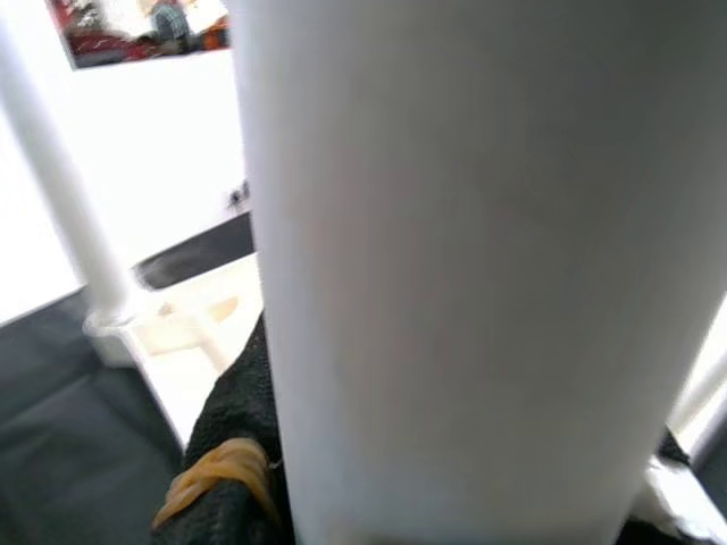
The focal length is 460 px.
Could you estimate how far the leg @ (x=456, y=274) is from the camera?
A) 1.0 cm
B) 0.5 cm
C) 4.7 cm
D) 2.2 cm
C

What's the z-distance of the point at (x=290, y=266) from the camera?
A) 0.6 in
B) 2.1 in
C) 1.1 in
B

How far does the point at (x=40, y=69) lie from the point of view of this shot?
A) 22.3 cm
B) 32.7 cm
B

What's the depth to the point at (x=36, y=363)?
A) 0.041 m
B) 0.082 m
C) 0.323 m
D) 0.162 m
C

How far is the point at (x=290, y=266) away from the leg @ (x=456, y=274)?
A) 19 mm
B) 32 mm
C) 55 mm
A

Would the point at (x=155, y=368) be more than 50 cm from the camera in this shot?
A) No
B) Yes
A

